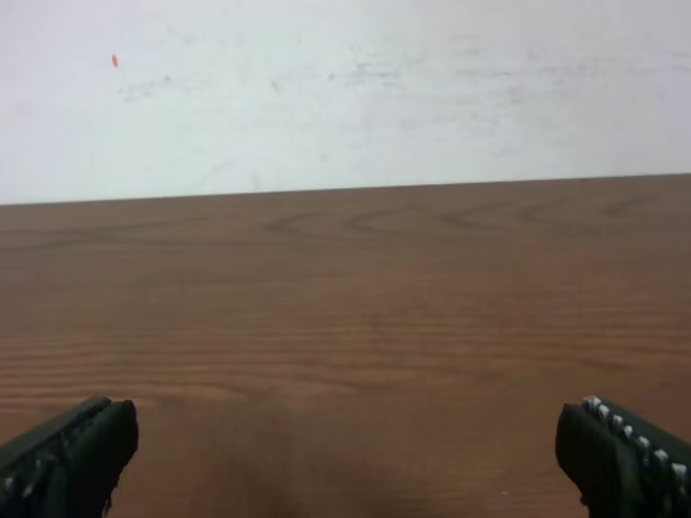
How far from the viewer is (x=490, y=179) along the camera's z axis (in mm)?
629

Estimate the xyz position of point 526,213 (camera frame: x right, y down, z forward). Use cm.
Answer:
(21.2, -5.3, 54.6)

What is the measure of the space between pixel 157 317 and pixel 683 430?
390 millimetres

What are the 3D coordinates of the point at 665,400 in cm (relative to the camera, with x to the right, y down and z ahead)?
(21.5, 9.5, 30.7)

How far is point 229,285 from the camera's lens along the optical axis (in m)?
0.433

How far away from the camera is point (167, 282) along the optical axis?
440 millimetres

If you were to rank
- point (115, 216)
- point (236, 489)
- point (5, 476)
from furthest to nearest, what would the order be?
point (115, 216), point (236, 489), point (5, 476)

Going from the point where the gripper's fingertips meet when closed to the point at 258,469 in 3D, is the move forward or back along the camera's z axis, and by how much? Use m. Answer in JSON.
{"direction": "forward", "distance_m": 0.176}

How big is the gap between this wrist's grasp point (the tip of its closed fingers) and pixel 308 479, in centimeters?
19.4

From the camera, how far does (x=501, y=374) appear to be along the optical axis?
0.330m

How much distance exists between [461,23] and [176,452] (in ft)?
1.694

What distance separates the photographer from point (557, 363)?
0.339 meters

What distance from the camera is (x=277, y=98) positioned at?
0.560 m

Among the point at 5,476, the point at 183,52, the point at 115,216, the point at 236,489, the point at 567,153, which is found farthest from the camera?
the point at 567,153

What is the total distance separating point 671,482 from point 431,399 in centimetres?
25.3

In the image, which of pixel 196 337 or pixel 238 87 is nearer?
pixel 196 337

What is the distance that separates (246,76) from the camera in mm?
546

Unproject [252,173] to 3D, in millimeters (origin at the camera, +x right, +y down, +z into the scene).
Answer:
(-119, -110, 604)

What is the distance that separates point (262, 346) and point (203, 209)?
27.2 centimetres

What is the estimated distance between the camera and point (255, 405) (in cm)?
31.2

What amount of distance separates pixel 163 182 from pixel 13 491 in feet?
1.911

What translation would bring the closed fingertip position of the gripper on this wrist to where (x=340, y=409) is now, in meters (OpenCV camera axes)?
(-0.003, 0.065, 0.213)

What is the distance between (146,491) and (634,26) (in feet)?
2.200

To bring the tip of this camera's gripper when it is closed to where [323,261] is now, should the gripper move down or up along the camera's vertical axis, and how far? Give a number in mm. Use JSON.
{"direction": "up", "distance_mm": 32}

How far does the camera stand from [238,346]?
1.190 feet

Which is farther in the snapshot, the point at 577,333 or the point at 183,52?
the point at 183,52
